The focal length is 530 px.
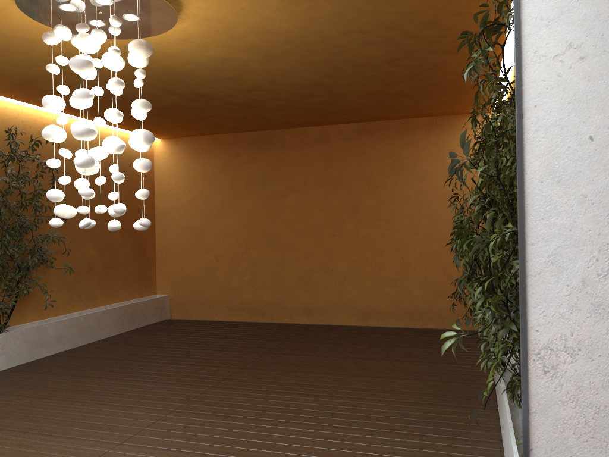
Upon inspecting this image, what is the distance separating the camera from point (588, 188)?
5.78 ft

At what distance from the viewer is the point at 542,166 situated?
5.92ft

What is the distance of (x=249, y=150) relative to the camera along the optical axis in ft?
27.3

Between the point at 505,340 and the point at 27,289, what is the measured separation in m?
5.29

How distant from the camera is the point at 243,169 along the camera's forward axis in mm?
8362

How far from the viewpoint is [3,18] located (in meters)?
3.74

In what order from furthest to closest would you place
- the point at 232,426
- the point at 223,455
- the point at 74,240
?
1. the point at 74,240
2. the point at 232,426
3. the point at 223,455

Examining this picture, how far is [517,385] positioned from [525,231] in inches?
41.6

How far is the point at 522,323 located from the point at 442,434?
85.2 inches

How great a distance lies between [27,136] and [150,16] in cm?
360

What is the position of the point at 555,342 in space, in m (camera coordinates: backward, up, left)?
(-1.79, -0.39, -0.85)

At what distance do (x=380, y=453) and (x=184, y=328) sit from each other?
5009 mm

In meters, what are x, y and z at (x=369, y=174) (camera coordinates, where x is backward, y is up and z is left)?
(-7.75, 0.80, -0.96)

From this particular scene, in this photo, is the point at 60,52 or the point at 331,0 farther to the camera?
the point at 60,52

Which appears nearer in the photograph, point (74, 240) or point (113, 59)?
point (113, 59)

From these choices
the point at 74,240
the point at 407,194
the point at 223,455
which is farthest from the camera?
the point at 407,194

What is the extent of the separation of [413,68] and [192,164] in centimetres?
456

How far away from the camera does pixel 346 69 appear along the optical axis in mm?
5148

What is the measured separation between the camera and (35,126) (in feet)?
21.2

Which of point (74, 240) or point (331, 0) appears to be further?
point (74, 240)

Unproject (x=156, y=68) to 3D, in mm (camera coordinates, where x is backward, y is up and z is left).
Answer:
(-4962, 1508, 1396)

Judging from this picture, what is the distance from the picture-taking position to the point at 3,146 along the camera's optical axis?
6.03 m

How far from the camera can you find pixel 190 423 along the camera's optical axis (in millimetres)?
3982
